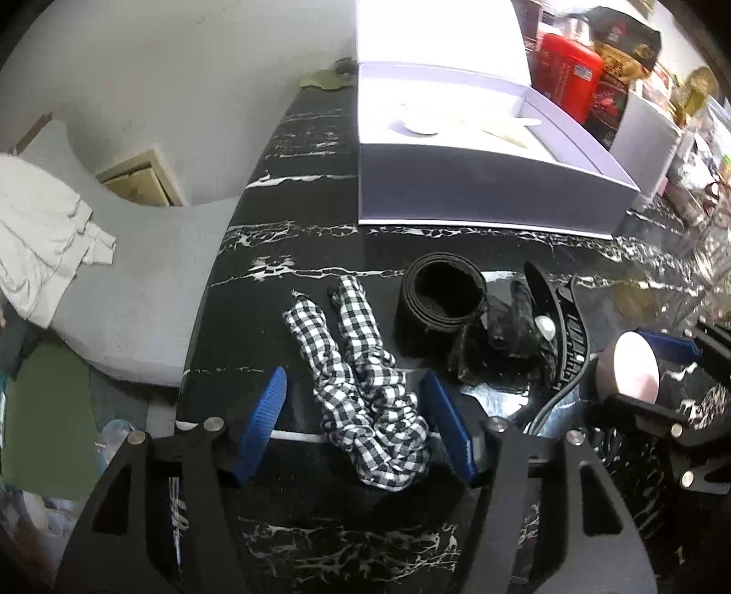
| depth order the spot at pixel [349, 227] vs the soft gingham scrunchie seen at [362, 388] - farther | the spot at pixel [349, 227] |
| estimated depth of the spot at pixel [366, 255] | 16.5 centimetres |
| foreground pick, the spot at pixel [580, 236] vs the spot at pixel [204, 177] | the spot at pixel [580, 236] |
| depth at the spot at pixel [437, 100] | 27.7 centimetres |
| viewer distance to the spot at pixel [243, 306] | 15.0 centimetres |
